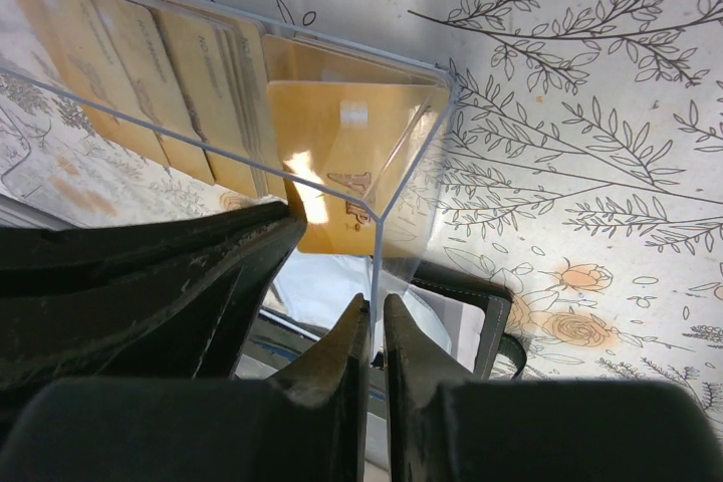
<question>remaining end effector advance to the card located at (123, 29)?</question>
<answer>8.8 centimetres.</answer>
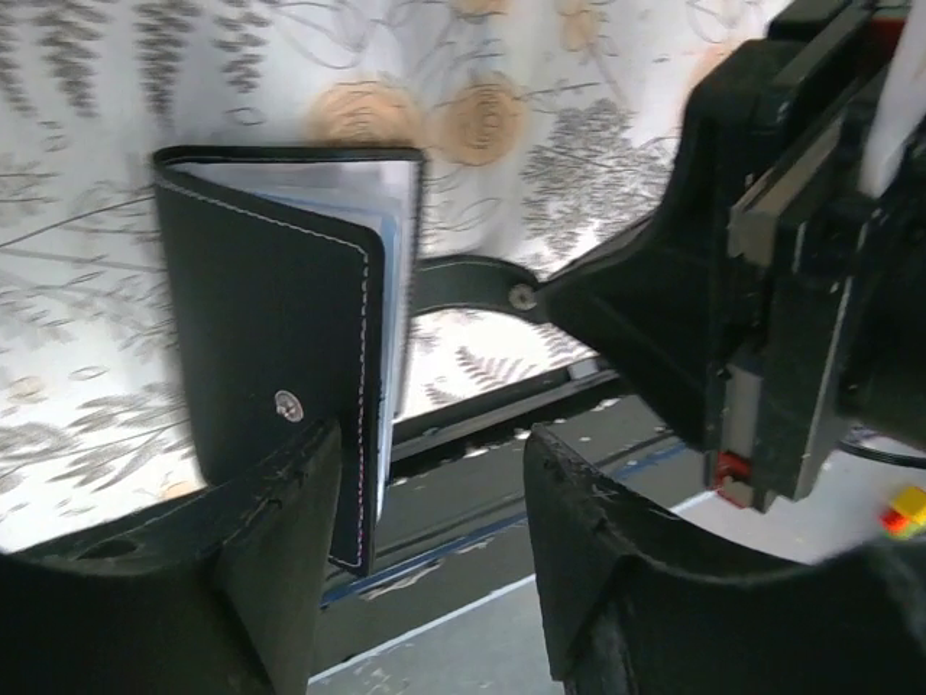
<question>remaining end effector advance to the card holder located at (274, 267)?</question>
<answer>2.4 centimetres.</answer>
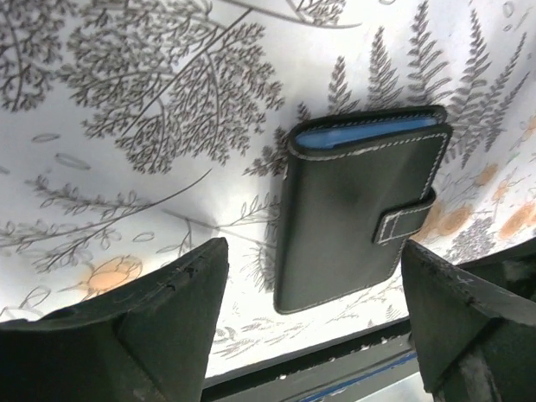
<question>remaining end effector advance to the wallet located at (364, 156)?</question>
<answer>1.8 centimetres.</answer>
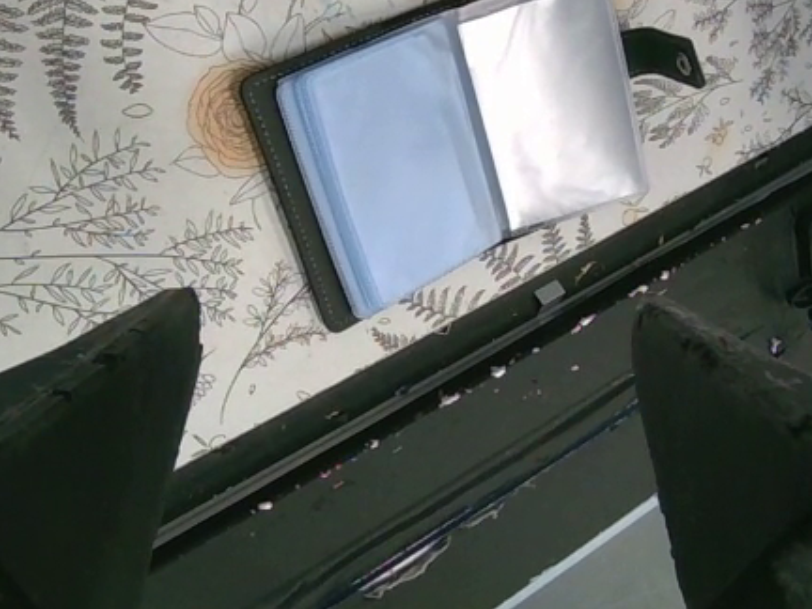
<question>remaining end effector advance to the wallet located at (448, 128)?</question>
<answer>14.0 centimetres.</answer>
